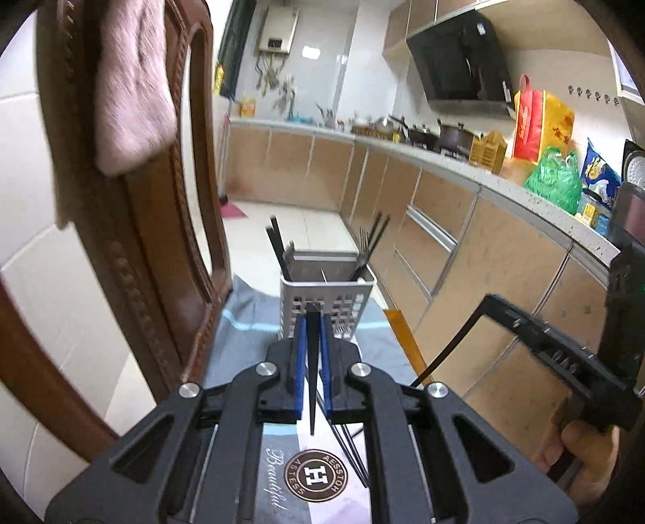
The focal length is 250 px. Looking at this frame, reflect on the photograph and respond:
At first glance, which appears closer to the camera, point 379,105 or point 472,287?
point 472,287

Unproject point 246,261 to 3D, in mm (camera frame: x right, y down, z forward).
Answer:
(-372, 10, 1405)

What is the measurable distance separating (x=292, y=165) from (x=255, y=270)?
1.194 m

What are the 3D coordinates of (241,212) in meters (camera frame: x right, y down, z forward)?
(-0.589, -0.399, 2.005)

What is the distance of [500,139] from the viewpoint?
69.3 cm

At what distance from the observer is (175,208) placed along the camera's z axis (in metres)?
0.251

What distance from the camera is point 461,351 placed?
2.258 feet

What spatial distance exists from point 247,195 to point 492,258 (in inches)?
81.92

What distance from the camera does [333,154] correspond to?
2.085m

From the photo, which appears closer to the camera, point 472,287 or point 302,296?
point 302,296

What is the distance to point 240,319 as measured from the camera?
1.516 ft

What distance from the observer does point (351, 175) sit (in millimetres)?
2095

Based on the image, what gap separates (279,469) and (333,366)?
284 millimetres

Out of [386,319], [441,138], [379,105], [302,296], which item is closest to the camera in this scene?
[302,296]

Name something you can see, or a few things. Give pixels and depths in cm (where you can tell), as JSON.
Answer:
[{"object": "fork", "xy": [363, 250]}, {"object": "white slotted utensil caddy", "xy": [325, 300], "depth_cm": 36.8}, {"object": "black chopstick", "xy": [313, 375]}, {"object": "carved wooden chair", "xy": [133, 242], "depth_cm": 16.8}, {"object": "pink towel", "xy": [129, 85]}, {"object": "cluttered counter", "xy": [464, 173], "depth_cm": 72.2}]

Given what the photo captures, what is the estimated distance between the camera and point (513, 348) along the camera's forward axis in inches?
18.63

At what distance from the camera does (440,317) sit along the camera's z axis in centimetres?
83.2

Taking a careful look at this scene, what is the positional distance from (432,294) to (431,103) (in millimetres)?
1584
